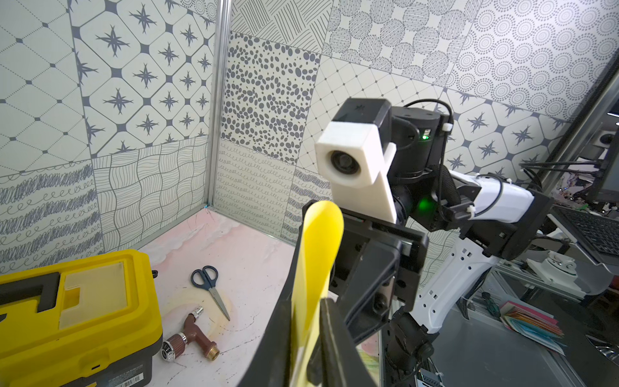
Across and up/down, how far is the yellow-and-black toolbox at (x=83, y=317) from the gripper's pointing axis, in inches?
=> Go 11.8in to the left and 7.5in down.
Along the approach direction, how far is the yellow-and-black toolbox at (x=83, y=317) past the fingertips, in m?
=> About 0.126m along the axis.
